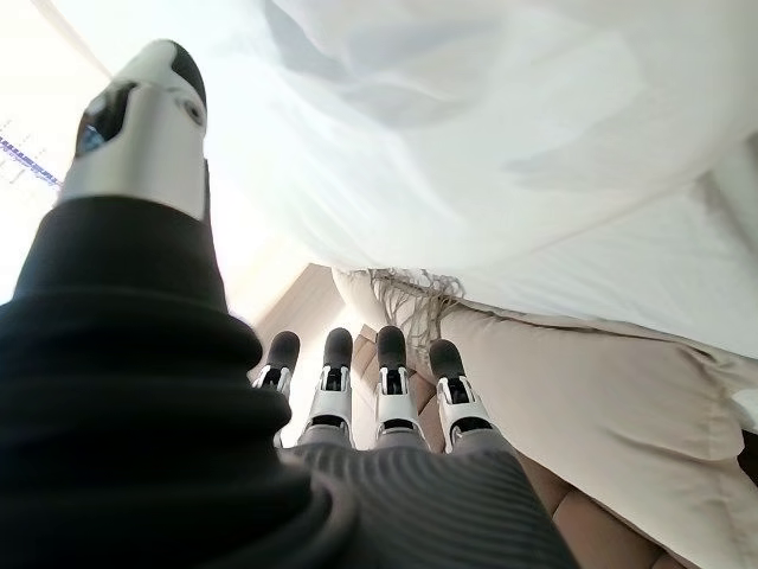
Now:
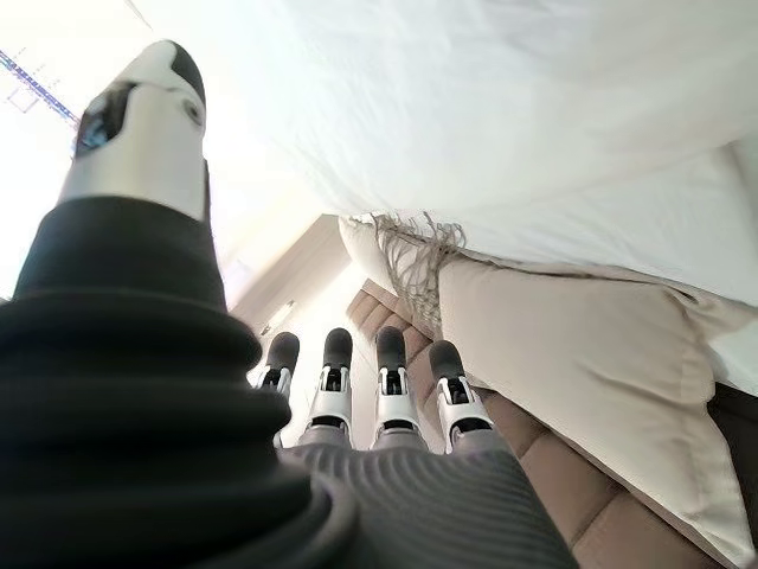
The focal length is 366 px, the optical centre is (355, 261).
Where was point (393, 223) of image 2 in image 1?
[388, 272]
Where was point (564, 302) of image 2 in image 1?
[575, 358]
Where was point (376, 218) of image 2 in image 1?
[370, 269]
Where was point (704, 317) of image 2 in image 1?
[724, 374]
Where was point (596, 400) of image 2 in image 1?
[623, 462]
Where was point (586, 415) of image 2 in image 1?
[615, 479]
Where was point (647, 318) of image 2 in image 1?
[665, 375]
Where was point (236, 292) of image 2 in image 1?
hidden
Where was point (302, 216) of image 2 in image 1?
[294, 262]
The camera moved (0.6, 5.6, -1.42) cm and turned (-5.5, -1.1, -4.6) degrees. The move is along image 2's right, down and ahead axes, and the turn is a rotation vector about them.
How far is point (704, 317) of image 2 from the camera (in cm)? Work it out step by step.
Match in image 1: (724, 374)
Lens distortion: too large to triangulate
Depth ≈ 47.6 cm
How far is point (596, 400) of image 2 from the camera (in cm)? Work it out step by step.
Match in image 1: (623, 462)
Lens distortion: too large to triangulate
Depth ≈ 59.2 cm
